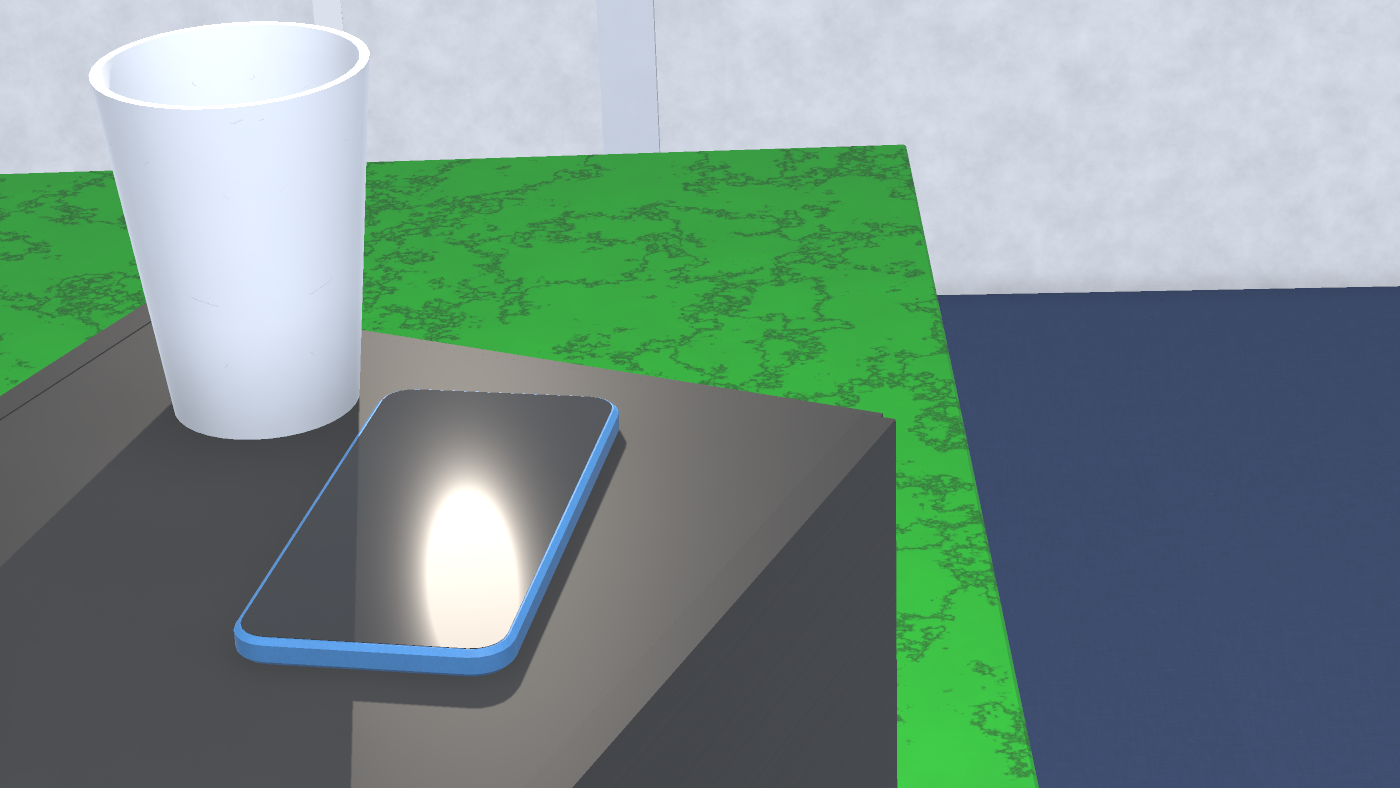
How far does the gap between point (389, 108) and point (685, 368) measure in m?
2.463

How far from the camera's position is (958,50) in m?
4.003

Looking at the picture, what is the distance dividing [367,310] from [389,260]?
0.279 feet

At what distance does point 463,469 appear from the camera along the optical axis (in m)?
0.811

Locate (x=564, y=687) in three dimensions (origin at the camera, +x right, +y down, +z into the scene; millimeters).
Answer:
(-35, 76, 712)

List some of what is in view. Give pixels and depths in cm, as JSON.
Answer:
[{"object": "phone", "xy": [433, 535], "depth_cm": 77.4}]

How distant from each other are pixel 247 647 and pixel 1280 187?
11.520 ft

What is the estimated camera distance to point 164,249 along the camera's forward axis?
0.825 meters

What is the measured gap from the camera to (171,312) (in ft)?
2.749

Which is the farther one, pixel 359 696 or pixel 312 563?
pixel 312 563

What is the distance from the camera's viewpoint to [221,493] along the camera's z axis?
32.30 inches

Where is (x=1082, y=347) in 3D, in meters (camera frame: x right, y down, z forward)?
(0.552, -0.067, 3.975)

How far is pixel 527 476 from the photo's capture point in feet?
2.642

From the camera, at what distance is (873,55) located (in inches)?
157.89

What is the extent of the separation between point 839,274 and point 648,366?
0.184 meters

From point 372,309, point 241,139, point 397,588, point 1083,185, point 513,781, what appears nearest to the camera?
point 513,781

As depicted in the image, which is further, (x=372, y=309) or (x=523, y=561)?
(x=372, y=309)

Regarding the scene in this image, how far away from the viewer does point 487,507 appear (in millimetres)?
788
